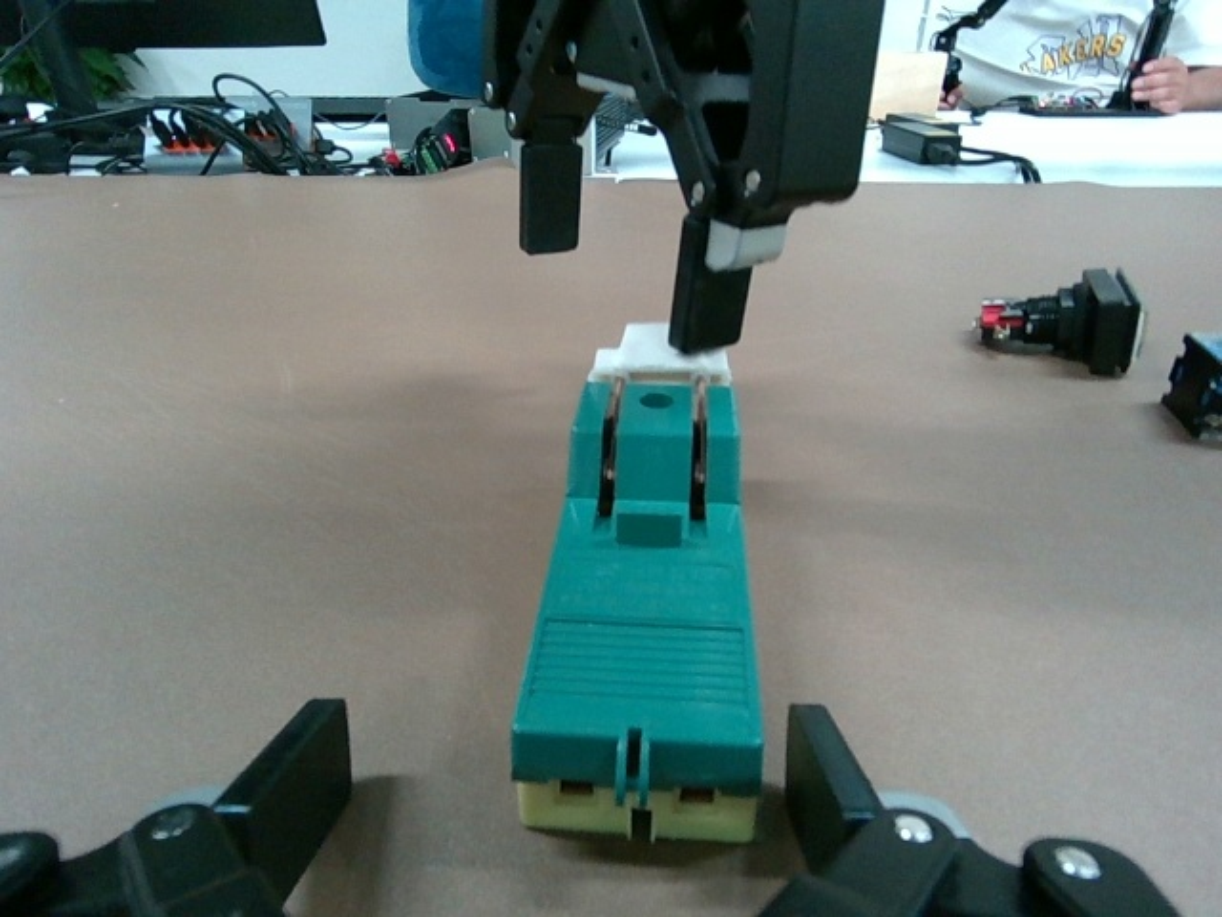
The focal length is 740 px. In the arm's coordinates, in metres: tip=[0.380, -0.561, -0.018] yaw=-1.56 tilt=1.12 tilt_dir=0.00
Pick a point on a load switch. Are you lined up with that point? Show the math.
Load switch: at (640, 612)
Spot straight below the gripper: (570, 746)
Offset right in the image ≈ 0.014 m
Offset up in the image ≈ 0.000 m
Image right, in the arm's axes = (cos(yaw), sin(yaw)) = (cos(-1.56), sin(-1.56)) = (0.011, -1.000)
Image up, in the arm's axes = (-sin(yaw), cos(yaw)) = (1.000, 0.011)
Move = offset right · image right + offset up · image up = 0.014 · (0.011, -1.000) + 0.000 · (1.000, 0.011) = (0.000, -0.014) m
New position = tip + move = (0.380, -0.561) + (0.000, -0.014) = (0.380, -0.575) m
Distance to move = √(0.000² + (-0.014)²) = 0.014 m
Lined up (within 0.02 m)? 0.014 < 0.02, so yes
